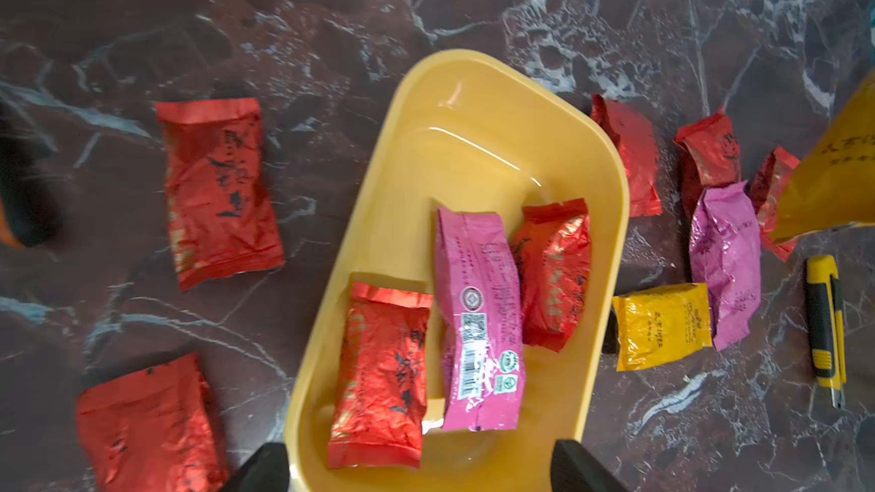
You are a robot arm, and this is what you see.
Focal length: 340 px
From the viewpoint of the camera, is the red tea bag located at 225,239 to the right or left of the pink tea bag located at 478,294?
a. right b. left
b.
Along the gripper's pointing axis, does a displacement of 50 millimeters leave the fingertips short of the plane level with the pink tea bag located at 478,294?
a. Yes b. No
a.
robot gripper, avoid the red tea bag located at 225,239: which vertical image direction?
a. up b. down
b.
